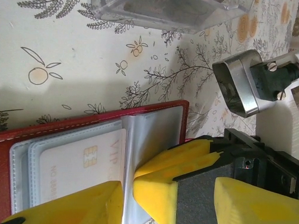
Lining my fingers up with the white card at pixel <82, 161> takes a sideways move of 4.5 centimetres to the left.
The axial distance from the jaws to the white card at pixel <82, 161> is 2.8 centimetres.
